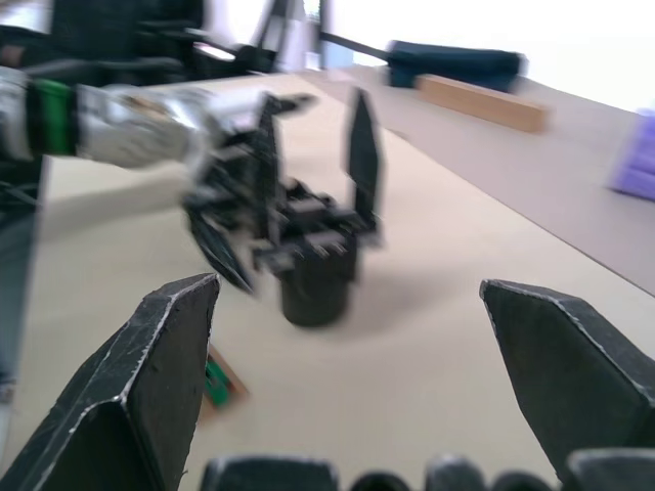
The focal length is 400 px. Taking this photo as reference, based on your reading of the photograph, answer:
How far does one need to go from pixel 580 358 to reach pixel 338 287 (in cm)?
17.0

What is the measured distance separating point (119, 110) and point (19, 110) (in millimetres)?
64

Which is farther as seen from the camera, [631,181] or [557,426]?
[631,181]

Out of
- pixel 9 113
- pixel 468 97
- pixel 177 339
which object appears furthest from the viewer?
pixel 468 97

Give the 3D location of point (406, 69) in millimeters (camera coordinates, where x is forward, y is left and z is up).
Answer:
(680, -129, 307)

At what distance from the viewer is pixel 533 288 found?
0.279 ft

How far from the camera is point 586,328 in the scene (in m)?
0.07

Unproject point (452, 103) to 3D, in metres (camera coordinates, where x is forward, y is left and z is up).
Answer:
(0.600, -0.183, 0.219)

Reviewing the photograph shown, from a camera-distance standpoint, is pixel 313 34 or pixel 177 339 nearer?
pixel 177 339

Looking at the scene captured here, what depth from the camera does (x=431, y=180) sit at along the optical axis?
41.0cm

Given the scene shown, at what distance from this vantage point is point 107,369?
0.202 feet

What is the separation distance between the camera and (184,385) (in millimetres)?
78

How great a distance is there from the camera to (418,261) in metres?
0.30

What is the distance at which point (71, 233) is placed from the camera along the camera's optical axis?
0.32 m

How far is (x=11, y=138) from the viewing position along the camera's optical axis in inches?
11.26

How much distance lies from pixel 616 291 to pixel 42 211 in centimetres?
46.2

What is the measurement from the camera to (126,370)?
61 millimetres

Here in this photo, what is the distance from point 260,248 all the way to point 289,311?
4.7 cm

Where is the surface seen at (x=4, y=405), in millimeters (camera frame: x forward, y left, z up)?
(200, 163, -78)

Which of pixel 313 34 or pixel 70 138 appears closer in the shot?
pixel 70 138

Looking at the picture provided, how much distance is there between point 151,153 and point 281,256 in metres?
0.18

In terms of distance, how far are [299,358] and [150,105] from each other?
0.23m

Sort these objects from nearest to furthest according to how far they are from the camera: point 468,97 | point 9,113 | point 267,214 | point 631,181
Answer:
point 267,214 → point 9,113 → point 631,181 → point 468,97
